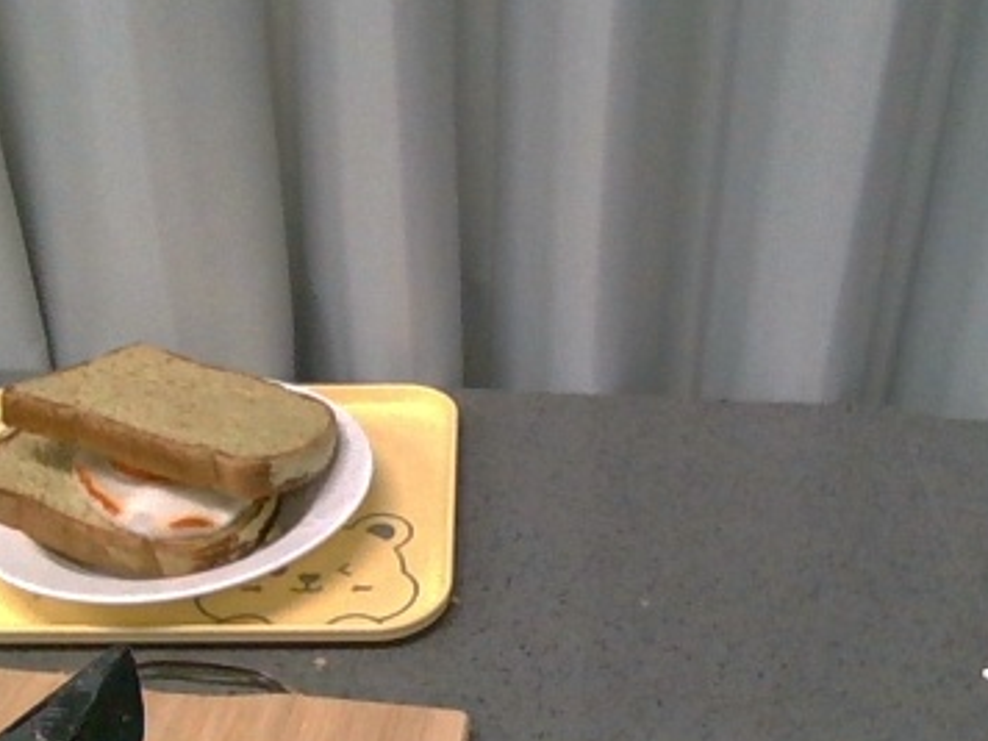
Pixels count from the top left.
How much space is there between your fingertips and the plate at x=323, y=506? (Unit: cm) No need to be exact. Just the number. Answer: 44
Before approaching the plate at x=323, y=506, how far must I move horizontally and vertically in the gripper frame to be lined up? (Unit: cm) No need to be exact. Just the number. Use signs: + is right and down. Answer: (-9, 23)
